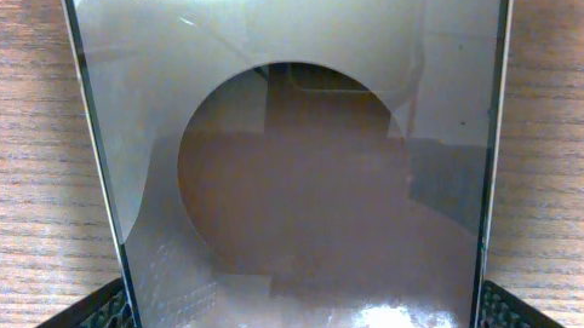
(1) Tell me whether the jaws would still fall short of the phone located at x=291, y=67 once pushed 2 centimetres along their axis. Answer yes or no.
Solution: No.
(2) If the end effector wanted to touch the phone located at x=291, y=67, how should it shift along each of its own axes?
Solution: Left: 0.2 centimetres, then up: 5.5 centimetres, then forward: 0.9 centimetres.
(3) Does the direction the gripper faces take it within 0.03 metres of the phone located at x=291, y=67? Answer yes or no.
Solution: No.
